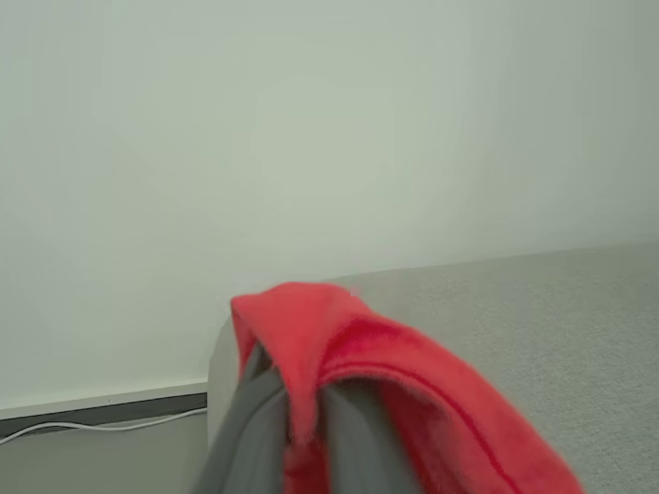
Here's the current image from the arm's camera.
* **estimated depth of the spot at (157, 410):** 736mm
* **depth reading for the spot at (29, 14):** 500mm
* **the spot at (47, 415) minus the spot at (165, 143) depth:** 106mm
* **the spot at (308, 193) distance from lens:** 672mm
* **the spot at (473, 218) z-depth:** 748mm
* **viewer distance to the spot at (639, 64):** 696mm
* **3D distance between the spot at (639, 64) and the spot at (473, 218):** 309mm
